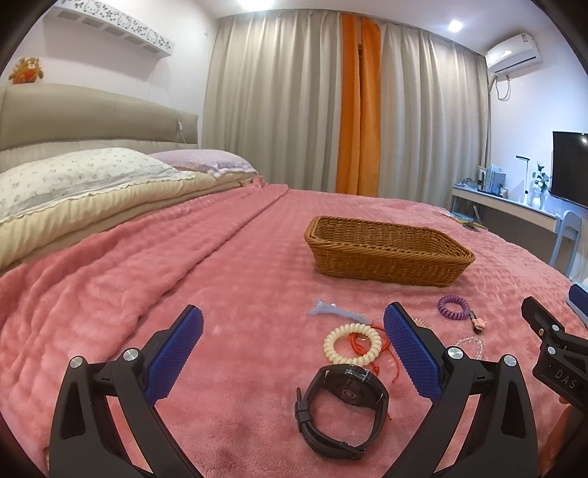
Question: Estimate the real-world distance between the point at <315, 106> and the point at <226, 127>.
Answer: The point at <226, 127> lies at a distance from the point at <315, 106> of about 3.0 feet.

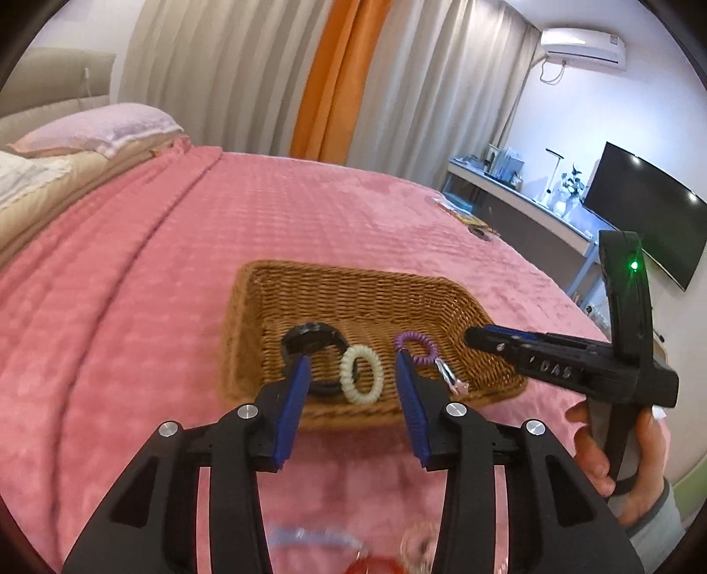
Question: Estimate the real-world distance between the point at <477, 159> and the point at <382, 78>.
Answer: The point at <382, 78> lies at a distance from the point at <477, 159> of about 3.4 feet.

